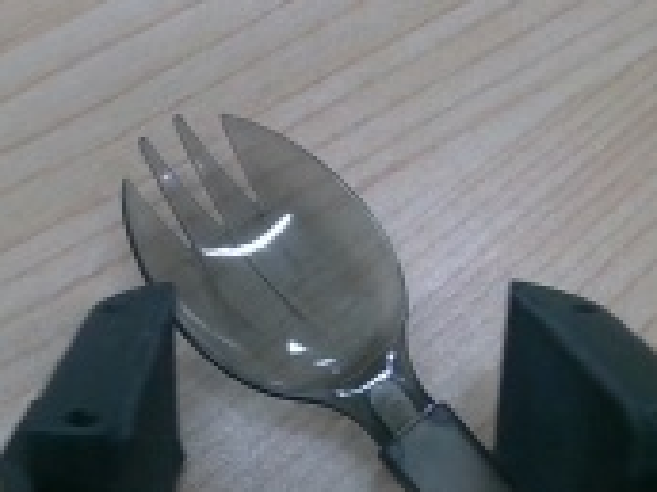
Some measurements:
When the surface at (261,51) and the surface at (101,284) are compared by camera distance, the farther is the surface at (261,51).
The distance between the lens and the surface at (311,284) is 98 millimetres.
From where the picture was taken, the surface at (551,146) is about 134 millimetres away.
